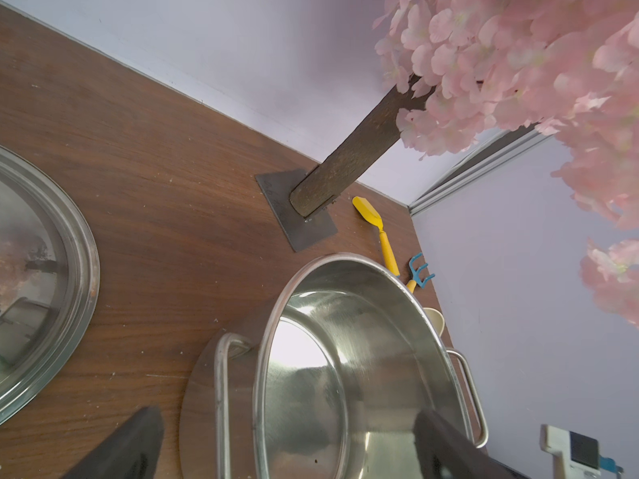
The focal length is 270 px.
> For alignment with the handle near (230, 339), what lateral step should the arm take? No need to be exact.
I'd say 4 cm left.
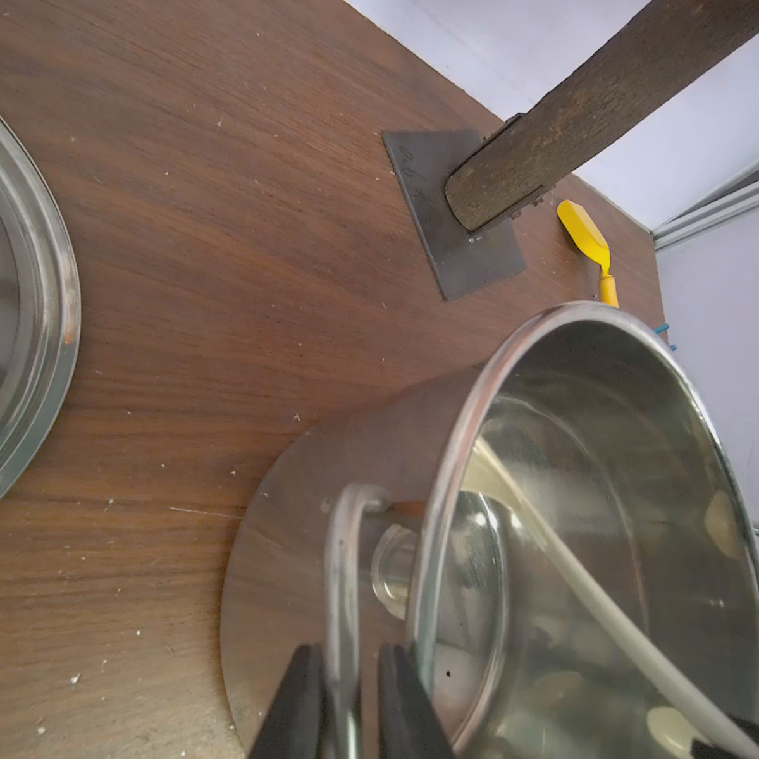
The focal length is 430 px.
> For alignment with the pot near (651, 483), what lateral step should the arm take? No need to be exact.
I'd say 18 cm right.
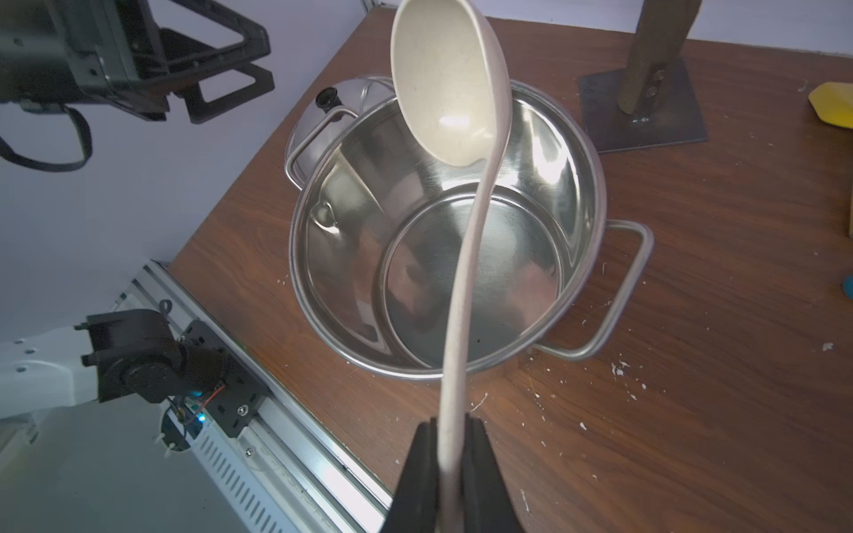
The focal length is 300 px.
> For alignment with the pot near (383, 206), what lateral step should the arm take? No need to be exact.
I'd say 7 cm left.
